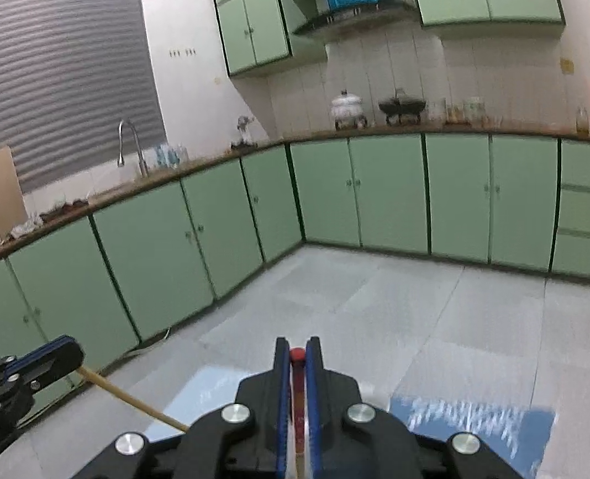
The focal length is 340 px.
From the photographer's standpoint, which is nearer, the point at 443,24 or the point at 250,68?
the point at 443,24

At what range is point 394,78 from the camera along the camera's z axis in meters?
2.09

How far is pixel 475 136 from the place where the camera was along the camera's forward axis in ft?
4.77

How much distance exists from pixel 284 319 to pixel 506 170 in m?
1.34

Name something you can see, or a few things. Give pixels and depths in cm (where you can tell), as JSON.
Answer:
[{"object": "blue mat", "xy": [478, 424], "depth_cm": 37.5}, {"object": "red-topped chopstick", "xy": [297, 429]}]

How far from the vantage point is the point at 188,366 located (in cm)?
140.2

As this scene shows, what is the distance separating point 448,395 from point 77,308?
154.8cm

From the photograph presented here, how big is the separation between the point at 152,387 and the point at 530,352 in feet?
5.22

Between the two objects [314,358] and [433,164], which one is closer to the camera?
[314,358]

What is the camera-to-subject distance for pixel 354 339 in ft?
4.58

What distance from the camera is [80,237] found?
1.26m

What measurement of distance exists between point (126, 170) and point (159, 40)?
0.97 metres

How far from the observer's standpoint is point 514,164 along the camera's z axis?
1374 mm

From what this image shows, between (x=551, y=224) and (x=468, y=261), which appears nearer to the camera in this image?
(x=551, y=224)

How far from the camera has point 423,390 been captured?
3.432 feet

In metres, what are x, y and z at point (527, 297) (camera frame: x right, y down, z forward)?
(1.149, 0.265, 1.367)

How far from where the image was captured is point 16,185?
45.52 inches

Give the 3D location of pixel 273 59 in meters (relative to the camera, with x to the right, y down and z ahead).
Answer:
(-0.148, -1.255, 2.122)
